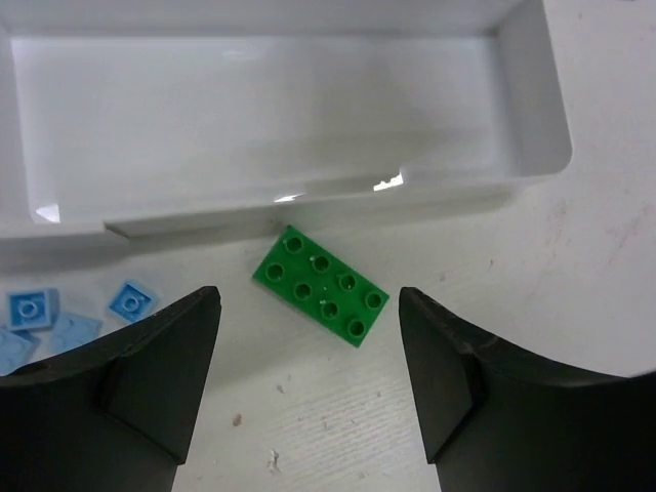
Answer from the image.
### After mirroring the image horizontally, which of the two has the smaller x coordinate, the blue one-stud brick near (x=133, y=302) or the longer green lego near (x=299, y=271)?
The longer green lego

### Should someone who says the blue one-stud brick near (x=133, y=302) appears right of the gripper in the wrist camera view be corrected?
Yes

